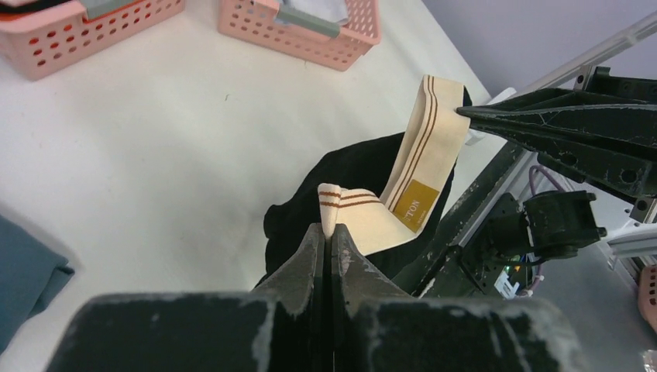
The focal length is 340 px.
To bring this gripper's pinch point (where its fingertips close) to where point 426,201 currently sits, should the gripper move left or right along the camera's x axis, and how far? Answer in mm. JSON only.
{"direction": "right", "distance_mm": 72}

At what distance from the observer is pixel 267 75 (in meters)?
0.445

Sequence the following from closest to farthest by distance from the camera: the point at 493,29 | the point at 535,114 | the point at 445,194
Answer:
the point at 535,114
the point at 445,194
the point at 493,29

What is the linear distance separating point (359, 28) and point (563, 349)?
1.730 feet

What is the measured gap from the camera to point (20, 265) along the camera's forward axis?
9.69 inches

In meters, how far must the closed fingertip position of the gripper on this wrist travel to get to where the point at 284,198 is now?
0.257

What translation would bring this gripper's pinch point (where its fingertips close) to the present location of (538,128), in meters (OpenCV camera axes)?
(0.138, -0.058, 0.071)

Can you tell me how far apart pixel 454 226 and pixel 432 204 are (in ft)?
1.022

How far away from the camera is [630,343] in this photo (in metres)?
0.641

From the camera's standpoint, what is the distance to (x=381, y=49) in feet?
1.878

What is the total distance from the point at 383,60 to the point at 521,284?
438 mm

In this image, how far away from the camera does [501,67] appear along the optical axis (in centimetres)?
70.0

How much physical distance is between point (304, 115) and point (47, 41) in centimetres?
26.7

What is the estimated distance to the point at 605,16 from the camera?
554 millimetres

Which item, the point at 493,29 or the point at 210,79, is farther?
the point at 493,29

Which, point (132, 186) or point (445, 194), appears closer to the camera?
point (445, 194)

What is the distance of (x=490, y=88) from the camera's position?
0.717 m

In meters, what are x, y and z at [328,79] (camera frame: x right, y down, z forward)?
(-0.008, -0.159, 0.494)

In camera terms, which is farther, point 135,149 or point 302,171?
point 302,171

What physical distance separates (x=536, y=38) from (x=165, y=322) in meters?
0.782

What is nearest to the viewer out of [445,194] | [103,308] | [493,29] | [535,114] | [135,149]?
[103,308]

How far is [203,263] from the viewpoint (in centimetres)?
33.5

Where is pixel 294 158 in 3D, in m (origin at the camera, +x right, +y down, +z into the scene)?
(-0.050, -0.036, 0.424)

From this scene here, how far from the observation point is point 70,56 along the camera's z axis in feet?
1.067

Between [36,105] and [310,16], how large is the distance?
297 mm

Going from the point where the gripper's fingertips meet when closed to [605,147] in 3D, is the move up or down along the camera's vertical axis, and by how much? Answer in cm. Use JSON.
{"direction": "up", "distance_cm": 4.2}

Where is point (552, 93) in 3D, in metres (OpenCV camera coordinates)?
(0.161, -0.069, 0.244)
